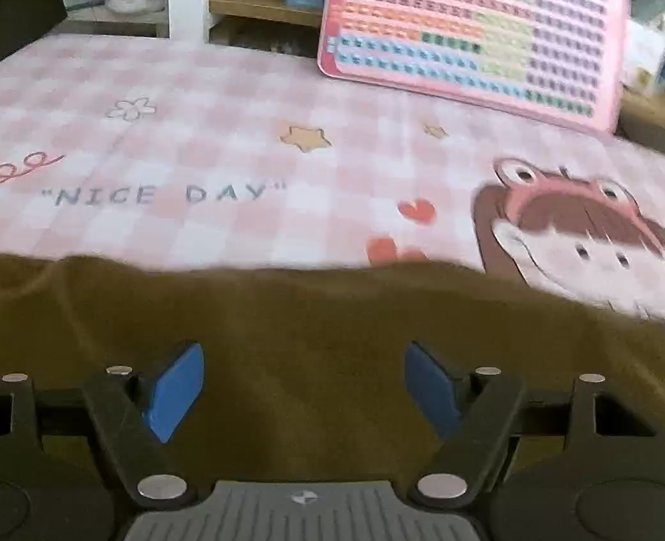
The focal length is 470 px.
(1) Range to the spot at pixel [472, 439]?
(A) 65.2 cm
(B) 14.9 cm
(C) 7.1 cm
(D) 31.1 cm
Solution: C
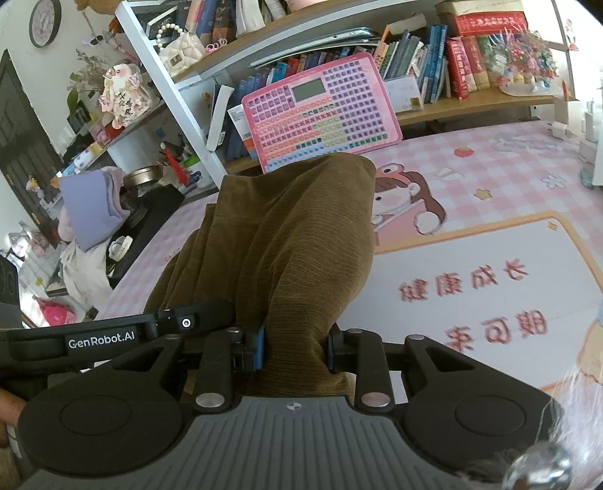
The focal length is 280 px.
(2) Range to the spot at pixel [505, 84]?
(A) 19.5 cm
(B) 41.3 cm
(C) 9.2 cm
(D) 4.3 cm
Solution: B
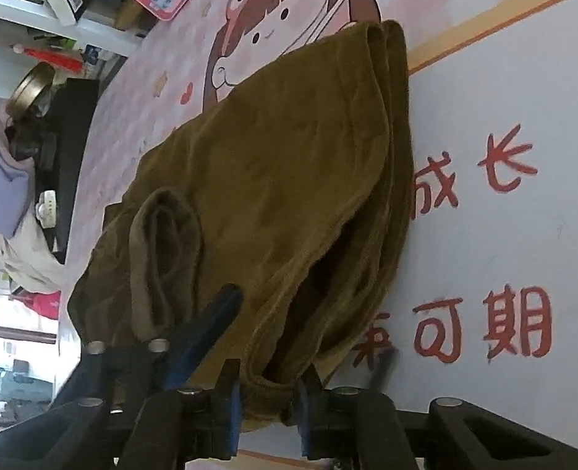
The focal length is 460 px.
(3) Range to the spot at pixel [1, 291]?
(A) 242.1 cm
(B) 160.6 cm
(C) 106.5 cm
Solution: A
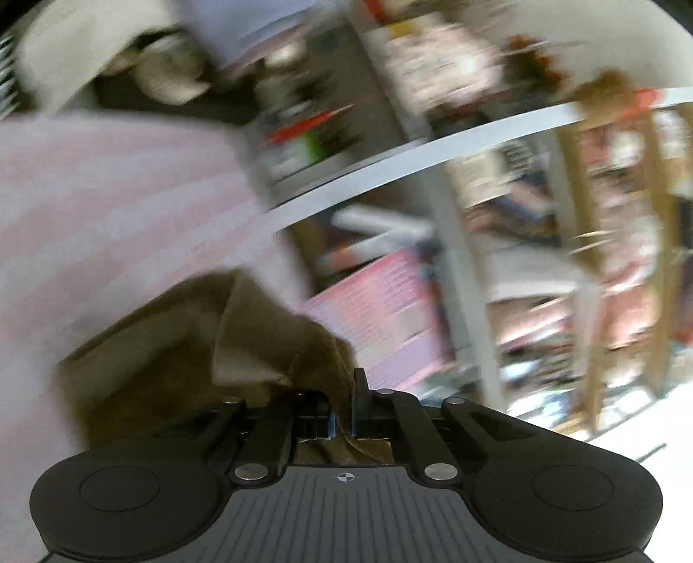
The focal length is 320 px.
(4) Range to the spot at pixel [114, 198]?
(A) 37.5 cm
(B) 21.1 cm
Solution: B
